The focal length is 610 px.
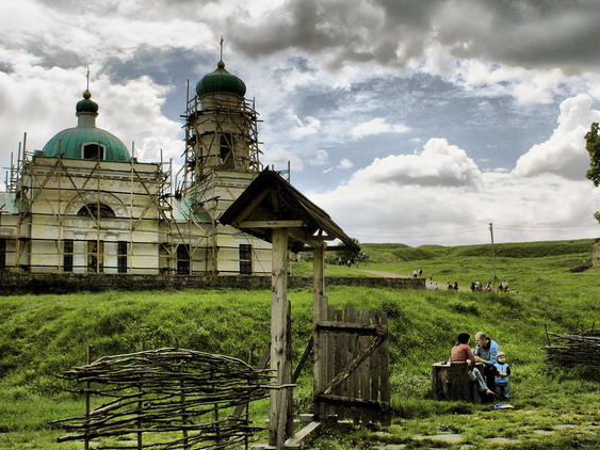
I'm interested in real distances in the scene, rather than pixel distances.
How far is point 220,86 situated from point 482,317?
28100 millimetres

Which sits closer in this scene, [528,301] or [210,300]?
[210,300]

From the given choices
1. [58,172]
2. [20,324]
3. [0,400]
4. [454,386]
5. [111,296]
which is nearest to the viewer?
[454,386]

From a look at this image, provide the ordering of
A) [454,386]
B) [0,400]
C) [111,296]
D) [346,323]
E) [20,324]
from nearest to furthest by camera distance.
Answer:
1. [346,323]
2. [454,386]
3. [0,400]
4. [20,324]
5. [111,296]

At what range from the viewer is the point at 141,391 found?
703 centimetres

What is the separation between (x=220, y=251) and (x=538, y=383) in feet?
88.4

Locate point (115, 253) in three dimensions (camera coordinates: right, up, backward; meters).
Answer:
(-10.43, -1.61, -35.22)

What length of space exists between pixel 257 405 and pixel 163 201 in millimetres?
26736

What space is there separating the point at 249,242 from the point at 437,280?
19981mm

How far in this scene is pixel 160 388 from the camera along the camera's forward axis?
7148 millimetres

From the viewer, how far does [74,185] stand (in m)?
33.6

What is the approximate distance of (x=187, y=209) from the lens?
4065 cm

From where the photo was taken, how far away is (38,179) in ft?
113

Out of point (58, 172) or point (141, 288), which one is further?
point (58, 172)

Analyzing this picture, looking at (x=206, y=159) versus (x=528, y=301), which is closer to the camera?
(x=528, y=301)

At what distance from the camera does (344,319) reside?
10.3m

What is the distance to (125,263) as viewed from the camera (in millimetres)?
35484

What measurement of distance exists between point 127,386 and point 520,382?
38.2 ft

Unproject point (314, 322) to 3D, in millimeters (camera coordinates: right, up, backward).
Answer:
(247, -1590, -9991)

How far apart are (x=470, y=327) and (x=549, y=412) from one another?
1163cm

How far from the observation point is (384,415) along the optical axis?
962 cm

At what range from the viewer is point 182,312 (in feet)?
67.1

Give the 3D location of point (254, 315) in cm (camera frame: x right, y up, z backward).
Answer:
(-155, -307, -2096)
